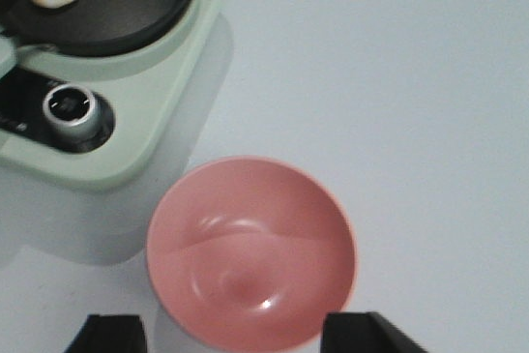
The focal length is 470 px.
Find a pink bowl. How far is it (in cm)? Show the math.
Position in the image: (250, 246)
Edges: (180, 324), (319, 186)
Apparent span = sqrt((319 - 180)^2 + (324 - 186)^2) = 196 px
Real span: about 13.1 cm
Distance = focal length * real span / apparent span = 470 * 13.1 / 196 = 31.4 cm
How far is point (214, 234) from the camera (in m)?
0.330
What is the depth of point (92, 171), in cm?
30.9
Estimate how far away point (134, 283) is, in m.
0.347
